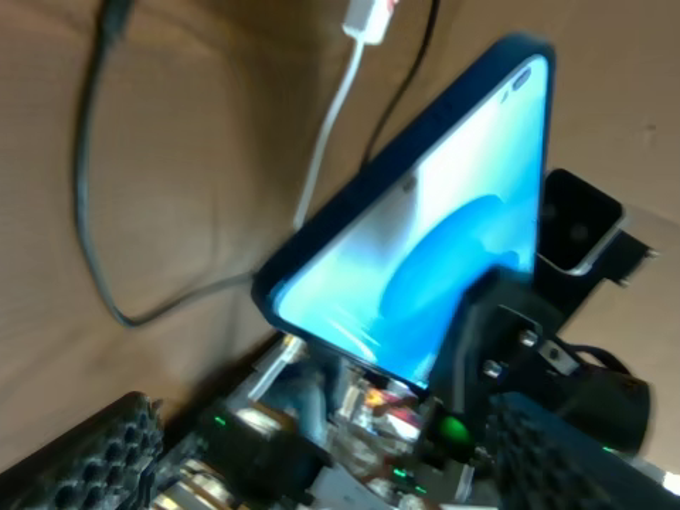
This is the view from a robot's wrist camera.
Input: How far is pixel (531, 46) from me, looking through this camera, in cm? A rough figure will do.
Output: 8 centimeters.
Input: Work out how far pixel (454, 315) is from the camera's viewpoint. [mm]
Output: 160 millimeters.
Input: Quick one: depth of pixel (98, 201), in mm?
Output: 255 millimeters.
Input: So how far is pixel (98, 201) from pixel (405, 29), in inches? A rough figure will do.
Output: 19 inches.
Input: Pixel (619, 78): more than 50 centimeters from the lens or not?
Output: Yes.
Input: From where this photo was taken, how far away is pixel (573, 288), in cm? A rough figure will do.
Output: 23 centimeters.
